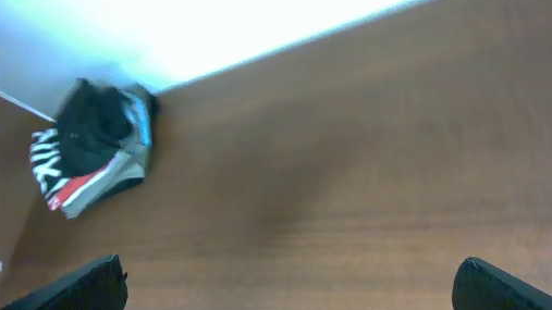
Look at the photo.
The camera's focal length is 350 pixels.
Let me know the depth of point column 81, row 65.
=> 33.6 inches.
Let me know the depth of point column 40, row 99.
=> 39.1 inches.
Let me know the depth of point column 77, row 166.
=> 30.2 inches.
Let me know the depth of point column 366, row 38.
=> 24.3 inches.
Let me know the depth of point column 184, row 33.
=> 28.8 inches.
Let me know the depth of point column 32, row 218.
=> 38.0 inches.
